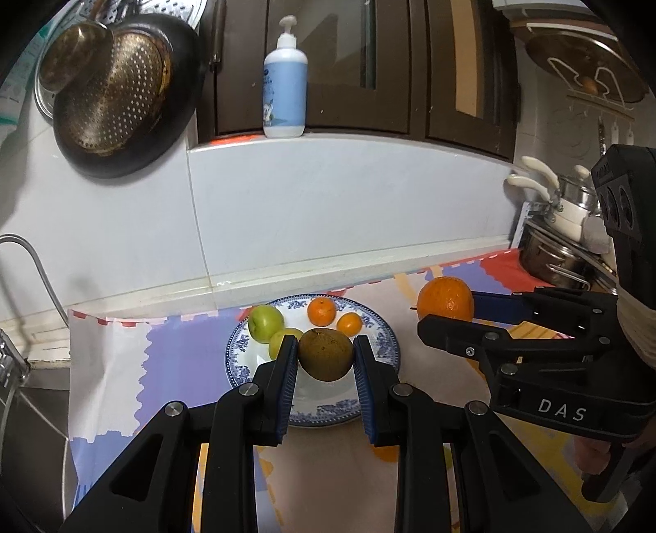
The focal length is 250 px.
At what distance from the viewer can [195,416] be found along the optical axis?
0.215 ft

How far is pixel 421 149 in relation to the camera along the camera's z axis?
35.1 centimetres

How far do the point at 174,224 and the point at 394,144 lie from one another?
1.114 feet

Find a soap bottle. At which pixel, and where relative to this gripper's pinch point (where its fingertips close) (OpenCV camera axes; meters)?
(284, 82), offset (-0.051, -0.285, 0.117)

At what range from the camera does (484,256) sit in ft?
1.715

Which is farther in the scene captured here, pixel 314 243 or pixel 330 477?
pixel 314 243

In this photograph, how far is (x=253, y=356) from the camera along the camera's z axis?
299 millimetres

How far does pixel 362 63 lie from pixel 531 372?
0.480 m

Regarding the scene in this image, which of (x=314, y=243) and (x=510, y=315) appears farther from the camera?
(x=314, y=243)

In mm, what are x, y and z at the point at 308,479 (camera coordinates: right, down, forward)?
(-16, 184, 177)

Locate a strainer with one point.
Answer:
(119, 94)

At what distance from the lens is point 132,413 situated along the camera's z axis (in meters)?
0.205

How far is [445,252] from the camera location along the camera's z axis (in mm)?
475

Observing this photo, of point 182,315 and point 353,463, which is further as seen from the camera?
point 182,315

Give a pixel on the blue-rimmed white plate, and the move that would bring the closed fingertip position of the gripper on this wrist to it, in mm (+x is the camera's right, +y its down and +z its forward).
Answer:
(245, 371), offset (-93, 75, 143)

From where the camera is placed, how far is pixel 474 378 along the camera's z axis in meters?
0.268

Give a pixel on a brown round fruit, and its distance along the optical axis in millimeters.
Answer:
(325, 353), 107 millimeters

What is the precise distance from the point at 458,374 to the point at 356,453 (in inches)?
6.61

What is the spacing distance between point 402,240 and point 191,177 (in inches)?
14.10

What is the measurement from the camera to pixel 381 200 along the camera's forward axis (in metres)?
0.382

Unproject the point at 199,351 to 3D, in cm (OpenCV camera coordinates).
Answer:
(-17.1, 9.9, 30.1)
